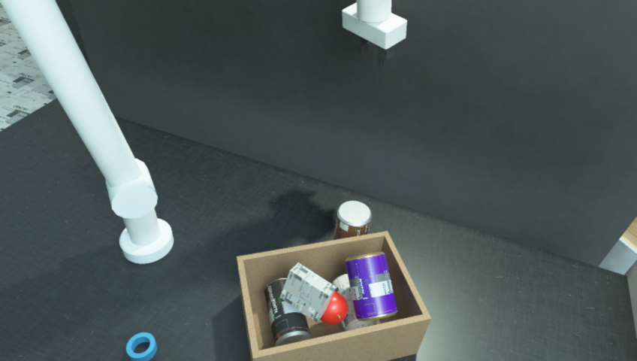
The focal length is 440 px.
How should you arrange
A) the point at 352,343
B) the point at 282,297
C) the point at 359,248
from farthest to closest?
the point at 359,248 > the point at 282,297 > the point at 352,343

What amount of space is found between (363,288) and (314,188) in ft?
1.403

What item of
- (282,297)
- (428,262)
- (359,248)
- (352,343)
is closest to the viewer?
(352,343)

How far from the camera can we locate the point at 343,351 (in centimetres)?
73.4

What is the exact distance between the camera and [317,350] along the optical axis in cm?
70.7

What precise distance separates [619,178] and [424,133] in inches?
18.04

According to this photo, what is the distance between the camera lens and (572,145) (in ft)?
3.353

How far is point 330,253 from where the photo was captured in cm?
86.2

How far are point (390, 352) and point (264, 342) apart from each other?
0.231 metres

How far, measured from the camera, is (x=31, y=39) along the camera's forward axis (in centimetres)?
60.4

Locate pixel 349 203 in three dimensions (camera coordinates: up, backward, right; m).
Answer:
(-0.049, -0.949, 0.067)

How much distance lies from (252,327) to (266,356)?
0.175 feet

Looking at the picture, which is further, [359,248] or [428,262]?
[428,262]

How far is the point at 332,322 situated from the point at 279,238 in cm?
27.5

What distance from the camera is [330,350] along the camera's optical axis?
718mm

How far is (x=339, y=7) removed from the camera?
1.036 metres

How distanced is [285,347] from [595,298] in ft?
2.237

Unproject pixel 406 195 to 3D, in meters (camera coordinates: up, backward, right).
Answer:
(-0.043, -1.305, 0.260)

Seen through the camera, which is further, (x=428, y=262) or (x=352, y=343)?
(x=428, y=262)

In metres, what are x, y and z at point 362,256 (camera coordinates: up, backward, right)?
(-0.133, -0.766, 0.077)

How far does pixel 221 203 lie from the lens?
108.2 cm

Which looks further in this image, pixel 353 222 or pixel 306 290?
pixel 353 222

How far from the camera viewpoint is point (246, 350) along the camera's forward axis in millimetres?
805
